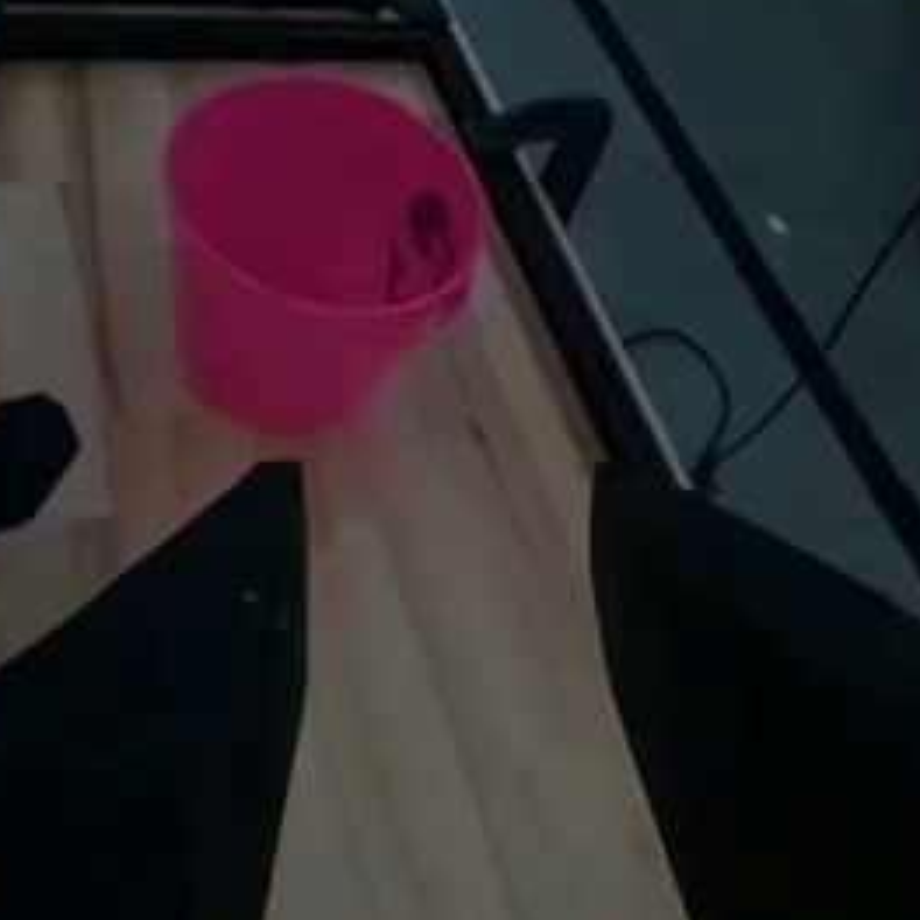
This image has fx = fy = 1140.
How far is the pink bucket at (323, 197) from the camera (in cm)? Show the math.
True size ≈ 16.3 cm
Opposite edges: (314, 79), (340, 420)
Size in the image = sqrt((340 - 314)^2 + (420 - 79)^2) = 342 px
Distance from the camera = focal length * true size / size in the image = 1140 * 16.3 / 342 = 54.3 cm
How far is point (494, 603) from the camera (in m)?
0.519
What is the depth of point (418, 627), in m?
0.502
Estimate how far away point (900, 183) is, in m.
2.313
